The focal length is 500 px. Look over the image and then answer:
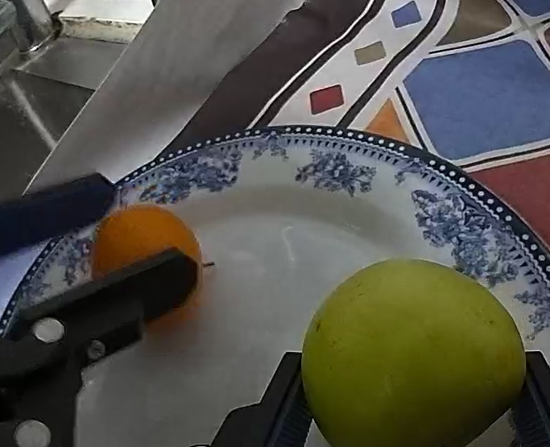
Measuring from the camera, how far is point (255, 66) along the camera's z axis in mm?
248

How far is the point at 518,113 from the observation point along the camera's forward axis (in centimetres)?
18.5

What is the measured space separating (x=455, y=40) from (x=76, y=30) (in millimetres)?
339

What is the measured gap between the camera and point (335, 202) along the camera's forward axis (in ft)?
0.574

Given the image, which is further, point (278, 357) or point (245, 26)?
point (245, 26)

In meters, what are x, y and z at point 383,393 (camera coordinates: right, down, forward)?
(0.018, 0.030, 0.084)

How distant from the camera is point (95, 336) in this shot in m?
0.112

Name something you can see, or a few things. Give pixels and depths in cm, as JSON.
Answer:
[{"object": "green pear-shaped fruit", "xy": [411, 366], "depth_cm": 8.2}]

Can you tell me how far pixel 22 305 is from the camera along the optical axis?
0.617ft

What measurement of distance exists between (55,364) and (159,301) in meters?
0.042

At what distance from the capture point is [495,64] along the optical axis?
0.206 m

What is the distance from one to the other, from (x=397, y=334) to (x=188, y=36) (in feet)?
0.619

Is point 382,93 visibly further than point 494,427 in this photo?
Yes

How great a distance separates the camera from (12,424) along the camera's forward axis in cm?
7.8

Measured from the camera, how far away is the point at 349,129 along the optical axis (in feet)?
0.674

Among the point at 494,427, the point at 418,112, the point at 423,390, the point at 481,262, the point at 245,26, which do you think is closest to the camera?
the point at 423,390

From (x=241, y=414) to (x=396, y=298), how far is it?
3.7cm

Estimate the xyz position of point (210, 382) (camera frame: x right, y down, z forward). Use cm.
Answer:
(-2.3, 5.1, 15.5)
